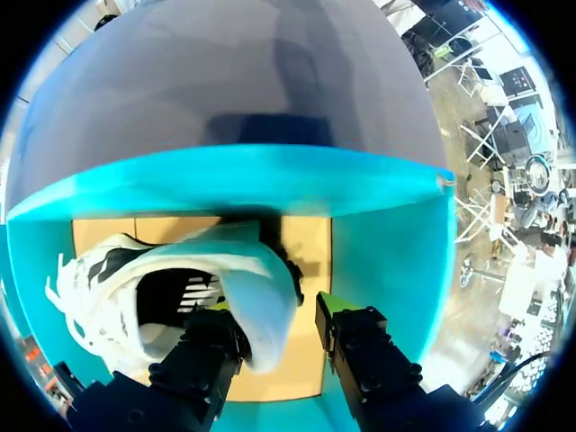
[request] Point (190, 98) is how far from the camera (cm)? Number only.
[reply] 16.9
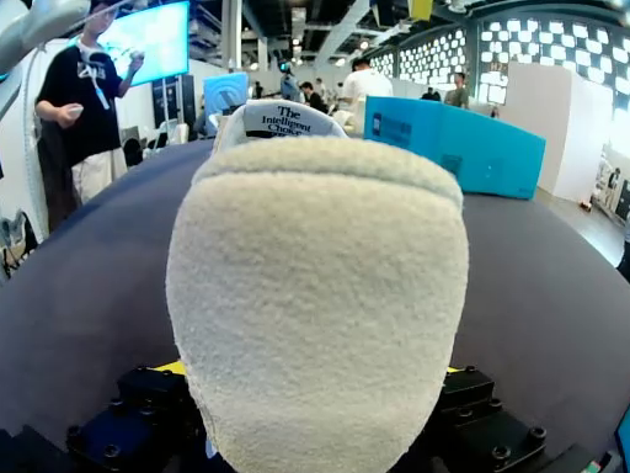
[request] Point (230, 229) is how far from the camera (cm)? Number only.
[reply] 4.4
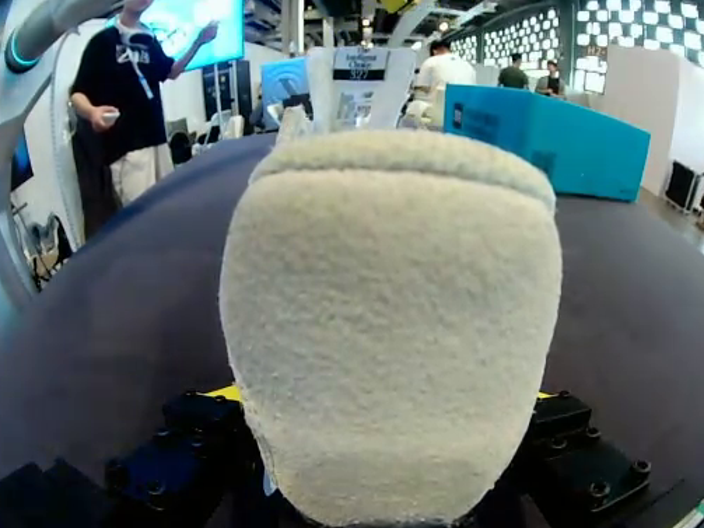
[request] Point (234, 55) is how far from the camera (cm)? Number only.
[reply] 141.0
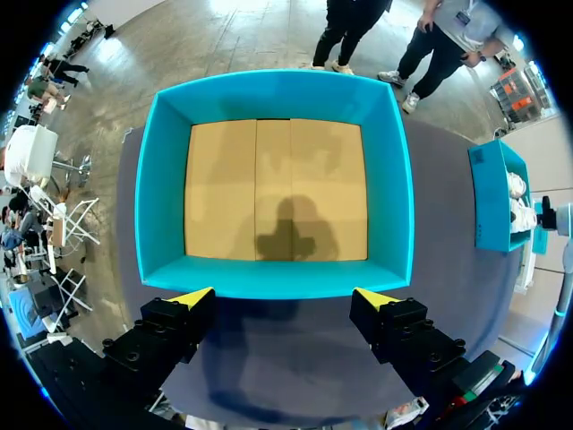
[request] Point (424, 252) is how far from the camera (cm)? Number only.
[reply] 34.5
